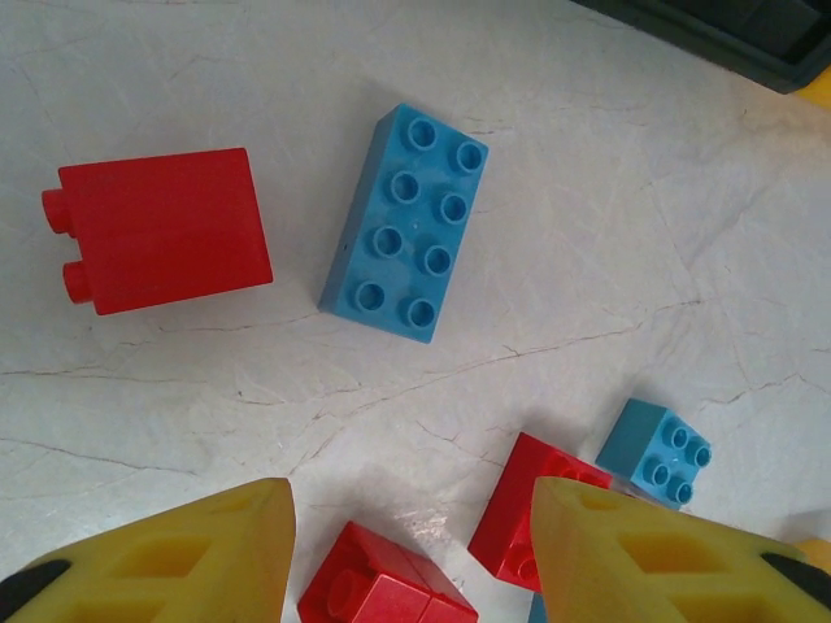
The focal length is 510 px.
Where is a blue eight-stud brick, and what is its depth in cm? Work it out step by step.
Position in the image: (405, 225)
Opposite edges: (373, 326), (439, 122)
Span in pixels = √((439 - 373)² + (326 - 122)²) = 214 px
Real span ≈ 6.2 cm
Depth = focal length × real span / span in pixels = 510 × 6.2 / 214 = 14.8 cm
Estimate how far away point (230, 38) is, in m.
0.143
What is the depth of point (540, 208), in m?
0.188
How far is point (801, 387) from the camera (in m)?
0.257
